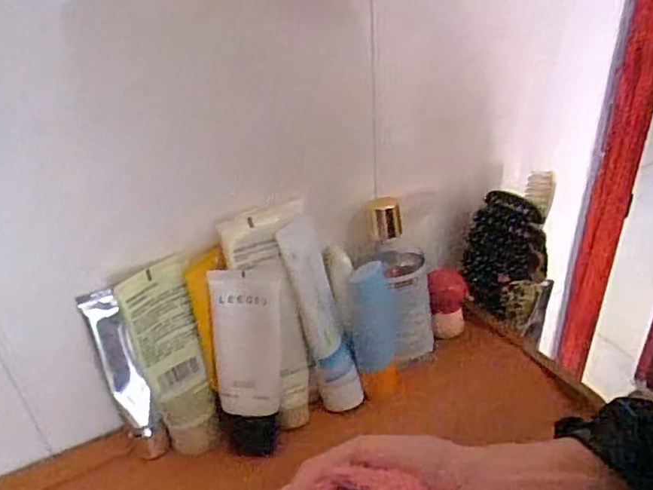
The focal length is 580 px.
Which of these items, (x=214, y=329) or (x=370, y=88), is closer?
(x=214, y=329)

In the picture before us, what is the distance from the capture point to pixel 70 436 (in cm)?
42.5

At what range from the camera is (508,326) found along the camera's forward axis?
1.728 feet

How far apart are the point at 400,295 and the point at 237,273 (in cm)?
13.6

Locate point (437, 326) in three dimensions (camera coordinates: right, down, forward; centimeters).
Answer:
(9.7, 7.1, 51.6)

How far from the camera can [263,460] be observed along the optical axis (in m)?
0.425

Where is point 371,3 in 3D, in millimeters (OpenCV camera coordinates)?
(37, -199, 478)

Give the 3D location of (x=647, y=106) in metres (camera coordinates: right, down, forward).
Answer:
(0.328, -0.142, 0.618)

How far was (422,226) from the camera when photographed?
1.744ft

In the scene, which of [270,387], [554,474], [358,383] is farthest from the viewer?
[358,383]

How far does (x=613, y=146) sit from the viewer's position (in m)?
0.651

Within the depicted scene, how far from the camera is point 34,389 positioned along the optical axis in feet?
1.295

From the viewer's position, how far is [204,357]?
16.35 inches

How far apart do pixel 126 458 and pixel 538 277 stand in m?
0.376

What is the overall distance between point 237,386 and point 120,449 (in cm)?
11.2

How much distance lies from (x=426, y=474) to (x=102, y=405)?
0.846 ft

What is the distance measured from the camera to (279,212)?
0.423 m

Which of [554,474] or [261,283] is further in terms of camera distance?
[261,283]

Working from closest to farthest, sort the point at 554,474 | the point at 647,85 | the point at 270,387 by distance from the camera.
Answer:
the point at 554,474, the point at 270,387, the point at 647,85

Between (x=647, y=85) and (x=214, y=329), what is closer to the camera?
(x=214, y=329)

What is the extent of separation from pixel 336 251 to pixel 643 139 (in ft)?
1.337

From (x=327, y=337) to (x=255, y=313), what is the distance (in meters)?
0.060

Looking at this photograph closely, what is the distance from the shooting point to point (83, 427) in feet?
1.402
